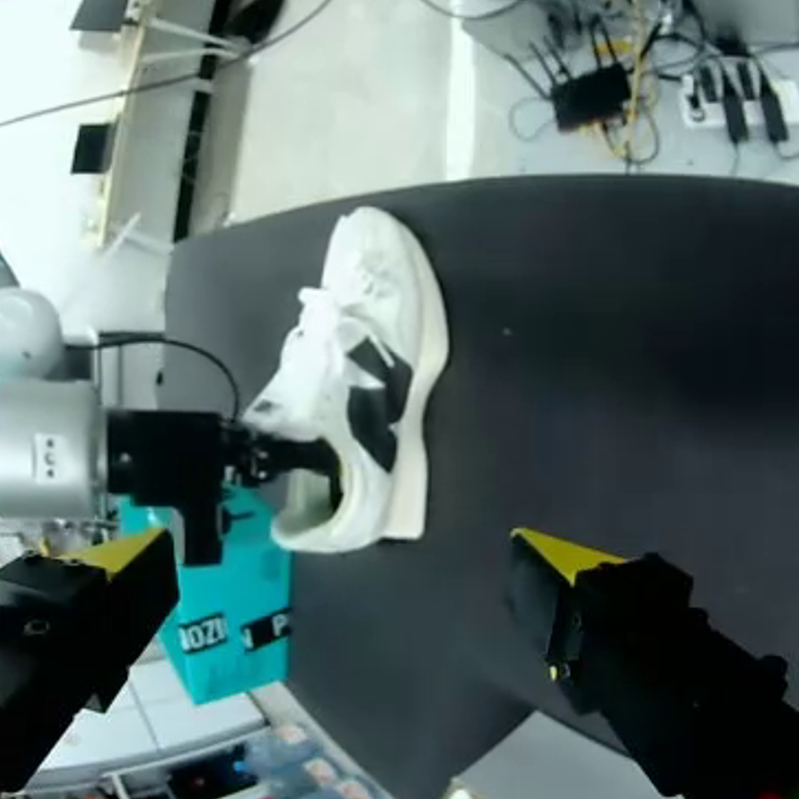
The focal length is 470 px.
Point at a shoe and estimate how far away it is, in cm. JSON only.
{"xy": [364, 357], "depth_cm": 34.8}
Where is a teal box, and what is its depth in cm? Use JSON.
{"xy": [225, 632], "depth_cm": 52.2}
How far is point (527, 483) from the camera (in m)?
0.303
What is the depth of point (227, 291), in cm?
72.0
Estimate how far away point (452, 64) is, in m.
1.241
